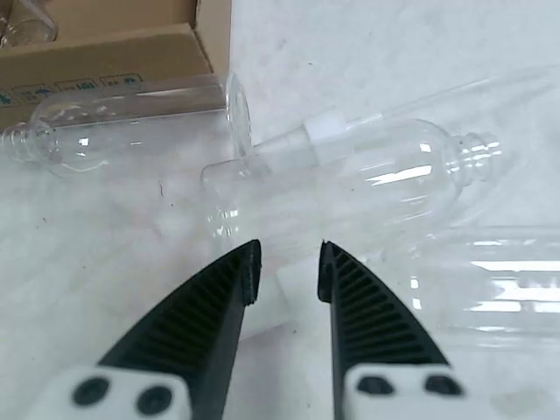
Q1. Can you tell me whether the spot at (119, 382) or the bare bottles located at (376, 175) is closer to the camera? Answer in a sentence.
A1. I'd say the spot at (119, 382).

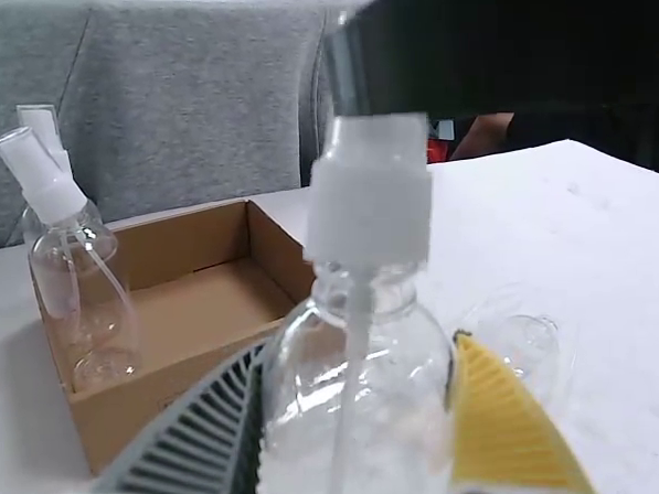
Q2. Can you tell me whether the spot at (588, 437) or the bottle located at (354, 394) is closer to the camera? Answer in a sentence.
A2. I'd say the bottle located at (354, 394).

